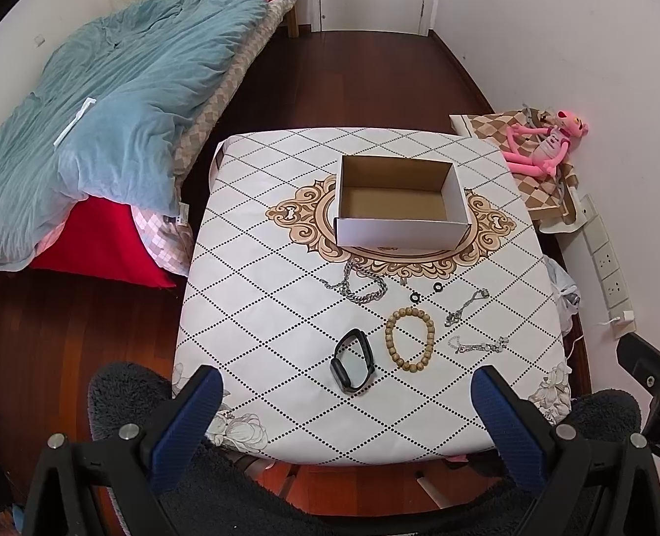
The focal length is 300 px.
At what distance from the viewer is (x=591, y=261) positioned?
665mm

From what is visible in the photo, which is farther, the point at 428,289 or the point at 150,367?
the point at 150,367

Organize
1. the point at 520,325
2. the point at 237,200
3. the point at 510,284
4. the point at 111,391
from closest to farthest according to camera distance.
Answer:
the point at 111,391
the point at 520,325
the point at 510,284
the point at 237,200

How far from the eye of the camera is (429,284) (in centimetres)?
40.6

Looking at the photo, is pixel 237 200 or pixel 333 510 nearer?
pixel 237 200

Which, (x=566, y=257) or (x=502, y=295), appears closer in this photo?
(x=502, y=295)

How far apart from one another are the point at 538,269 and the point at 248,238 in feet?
1.53

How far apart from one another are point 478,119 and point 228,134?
1067mm

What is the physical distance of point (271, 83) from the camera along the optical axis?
4.809 feet

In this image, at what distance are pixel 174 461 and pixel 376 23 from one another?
2.69 metres

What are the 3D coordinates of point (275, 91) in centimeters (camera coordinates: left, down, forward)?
(30.6, -95.6, 142.1)

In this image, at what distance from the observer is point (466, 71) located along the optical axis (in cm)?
140.7

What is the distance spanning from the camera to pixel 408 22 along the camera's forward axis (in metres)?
1.77

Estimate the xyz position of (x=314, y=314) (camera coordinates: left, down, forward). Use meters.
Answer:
(0.020, 0.061, 0.392)

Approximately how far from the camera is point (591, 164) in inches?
24.44

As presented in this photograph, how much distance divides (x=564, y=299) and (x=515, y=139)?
1.886ft

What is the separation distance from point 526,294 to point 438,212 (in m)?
0.19

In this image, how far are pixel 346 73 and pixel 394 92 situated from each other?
1.074 feet

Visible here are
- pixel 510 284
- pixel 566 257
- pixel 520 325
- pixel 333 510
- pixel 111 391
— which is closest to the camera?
pixel 111 391

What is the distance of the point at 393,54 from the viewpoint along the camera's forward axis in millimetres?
1650

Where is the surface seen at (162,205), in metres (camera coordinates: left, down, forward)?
(0.307, -0.117, 0.487)

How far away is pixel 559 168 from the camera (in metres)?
0.75

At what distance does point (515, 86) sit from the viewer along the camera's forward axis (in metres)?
0.96
